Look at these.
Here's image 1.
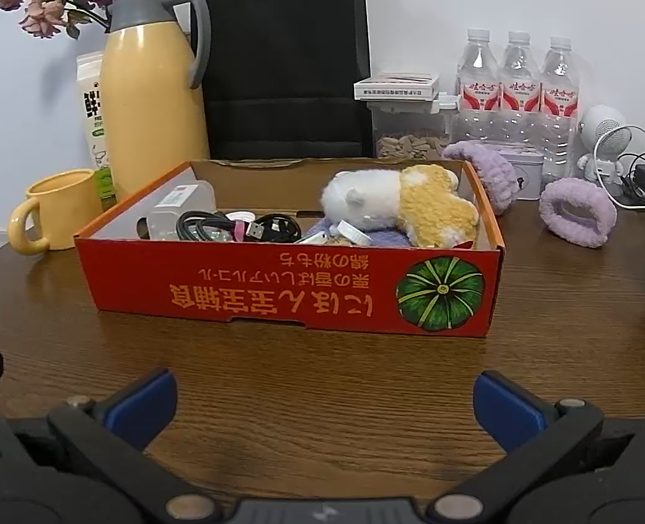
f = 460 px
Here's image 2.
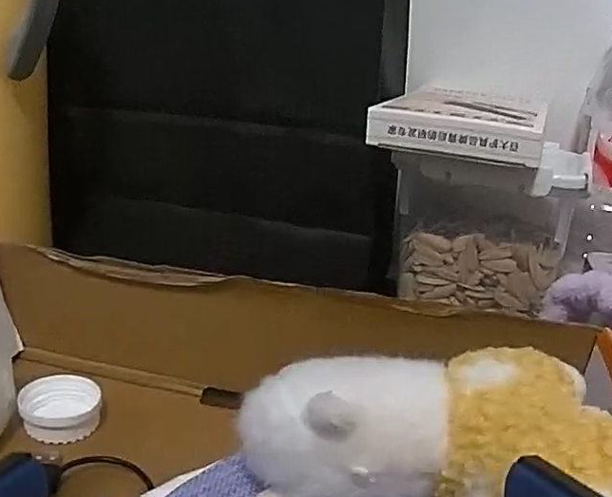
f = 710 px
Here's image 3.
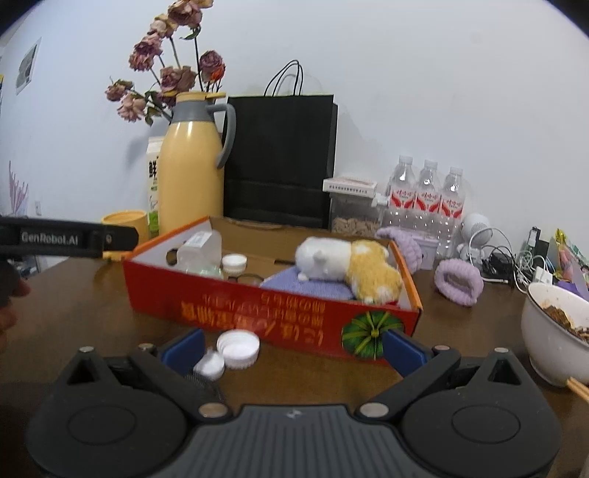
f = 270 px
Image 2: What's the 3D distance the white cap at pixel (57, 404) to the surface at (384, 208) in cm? Around 23.9 cm
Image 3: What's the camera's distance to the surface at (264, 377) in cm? Around 23.6 cm
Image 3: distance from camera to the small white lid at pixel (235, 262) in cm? Around 43.4 cm
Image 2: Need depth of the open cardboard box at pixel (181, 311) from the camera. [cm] Around 35.3 cm
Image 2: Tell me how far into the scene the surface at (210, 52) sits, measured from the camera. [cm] Around 45.6 cm
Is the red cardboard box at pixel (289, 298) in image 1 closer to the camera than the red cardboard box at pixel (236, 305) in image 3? No
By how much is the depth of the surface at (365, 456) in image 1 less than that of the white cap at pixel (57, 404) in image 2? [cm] 8.4 cm
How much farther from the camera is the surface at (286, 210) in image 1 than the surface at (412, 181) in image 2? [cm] 12.1 cm
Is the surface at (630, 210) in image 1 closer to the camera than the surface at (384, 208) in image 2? No
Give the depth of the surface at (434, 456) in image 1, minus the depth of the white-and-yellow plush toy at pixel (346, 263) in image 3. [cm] -10.6 cm
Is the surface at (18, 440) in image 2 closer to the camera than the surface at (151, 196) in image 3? Yes
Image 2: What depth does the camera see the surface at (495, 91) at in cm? Around 51.8 cm
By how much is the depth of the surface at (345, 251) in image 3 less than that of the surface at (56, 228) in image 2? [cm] 18.7 cm
